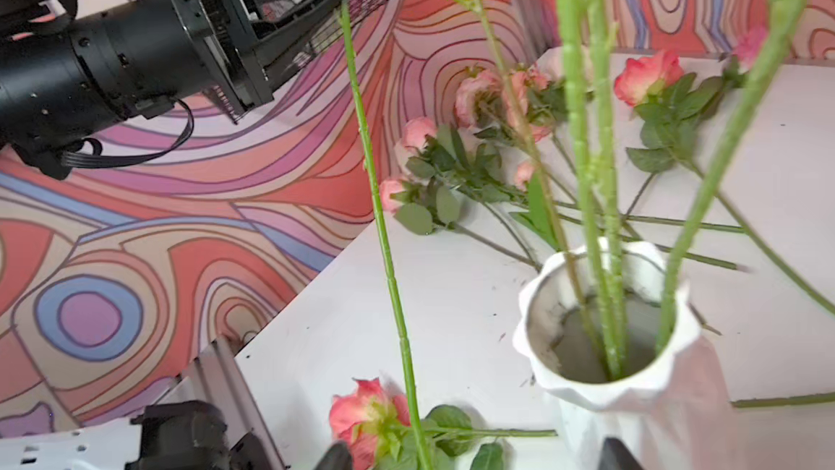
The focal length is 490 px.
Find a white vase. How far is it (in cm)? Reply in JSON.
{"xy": [665, 408], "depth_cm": 17.4}
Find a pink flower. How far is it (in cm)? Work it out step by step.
Location: (366, 411)
Edges: (335, 396), (383, 437)
Size in the image = √((383 - 335)² + (437 - 396)²) = 63 px
True size ≈ 5.8 cm
Distance from the camera = focal length × true size / size in the image = 490 × 5.8 / 63 = 45.1 cm
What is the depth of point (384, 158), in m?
0.820
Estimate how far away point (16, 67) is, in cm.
25.4
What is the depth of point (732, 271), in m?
0.439
